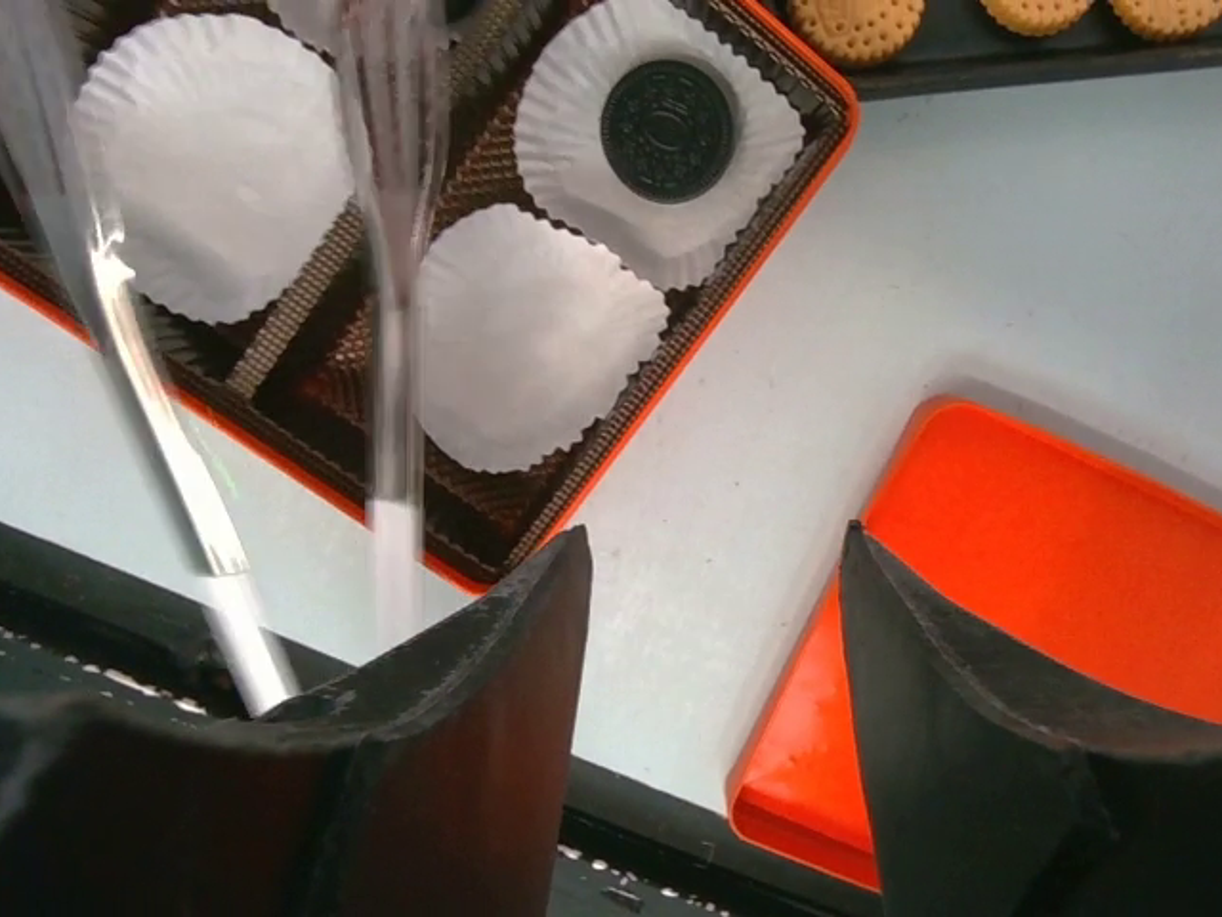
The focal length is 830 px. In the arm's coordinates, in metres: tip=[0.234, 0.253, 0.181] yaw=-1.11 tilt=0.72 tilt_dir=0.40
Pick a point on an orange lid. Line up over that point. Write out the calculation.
Orange lid: pixel (1117, 574)
Spot straight below the gripper: (693, 425)
Offset right in the picture ≈ 0.176 m
Offset up in the picture ≈ -0.063 m
Picture right, in the arm's axes = (cos(yaw), sin(yaw)) = (cos(-1.11), sin(-1.11)) = (0.445, -0.896)
Picture up, in the arm's axes = (-sin(yaw), cos(yaw)) = (0.896, 0.445)
Move = offset right × picture right + offset up × picture up = 0.176 × (0.445, -0.896) + (-0.063) × (0.896, 0.445) = (0.022, -0.186) m
New position = tip + move = (0.234, 0.253) + (0.022, -0.186) = (0.256, 0.067) m
Length of the move = √(0.022² + (-0.186)²) = 0.187 m
Lined up before moving (within 0.02 m)? 0.187 ≥ 0.02, so no
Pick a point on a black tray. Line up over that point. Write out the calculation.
Black tray: pixel (967, 52)
Spot straight below the gripper: (693, 425)
Offset right in the picture ≈ 0.100 m
Offset up in the picture ≈ 0.136 m
Picture right, in the arm's axes = (cos(yaw), sin(yaw)) = (cos(-1.11), sin(-1.11)) = (0.445, -0.896)
Picture up, in the arm's axes = (-sin(yaw), cos(yaw)) = (0.896, 0.445)
Move = offset right × picture right + offset up × picture up = 0.100 × (0.445, -0.896) + 0.136 × (0.896, 0.445) = (0.166, -0.029) m
New position = tip + move = (0.234, 0.253) + (0.166, -0.029) = (0.400, 0.224) m
Length of the move = √(0.166² + (-0.029)²) = 0.169 m
Lined up before moving (within 0.02 m)? 0.169 ≥ 0.02, so no
